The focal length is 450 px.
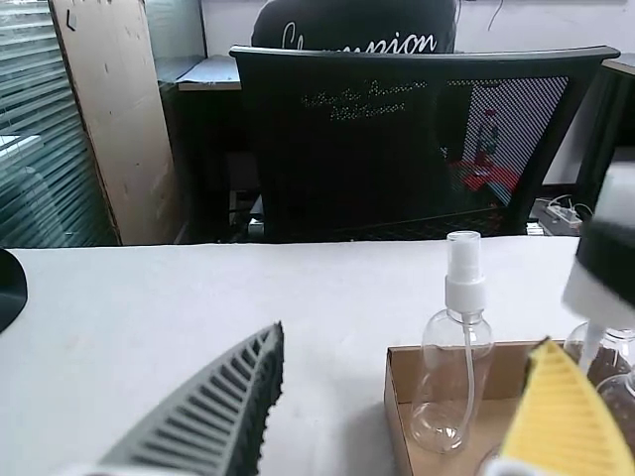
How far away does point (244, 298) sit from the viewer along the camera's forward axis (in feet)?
1.700

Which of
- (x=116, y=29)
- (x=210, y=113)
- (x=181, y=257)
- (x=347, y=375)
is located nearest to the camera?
(x=347, y=375)

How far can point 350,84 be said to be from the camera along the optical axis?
64.2 cm

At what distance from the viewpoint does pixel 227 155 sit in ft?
5.950

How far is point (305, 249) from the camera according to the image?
0.607 metres

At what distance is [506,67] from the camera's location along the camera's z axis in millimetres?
634

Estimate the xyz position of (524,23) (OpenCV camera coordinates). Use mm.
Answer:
(892, -868, 1887)

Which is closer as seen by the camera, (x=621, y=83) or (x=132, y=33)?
(x=132, y=33)

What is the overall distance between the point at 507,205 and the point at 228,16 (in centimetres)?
152.2

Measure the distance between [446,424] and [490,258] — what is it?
0.947 ft

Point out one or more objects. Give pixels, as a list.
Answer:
- clear bottle (452, 382)

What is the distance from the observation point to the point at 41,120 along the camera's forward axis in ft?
2.768

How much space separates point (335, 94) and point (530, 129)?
12.14 inches

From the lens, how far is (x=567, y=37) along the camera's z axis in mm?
1908

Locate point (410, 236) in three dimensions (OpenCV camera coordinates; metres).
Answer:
(0.182, 0.008, 0.816)

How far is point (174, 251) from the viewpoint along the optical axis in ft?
1.983

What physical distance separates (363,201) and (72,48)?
646 millimetres
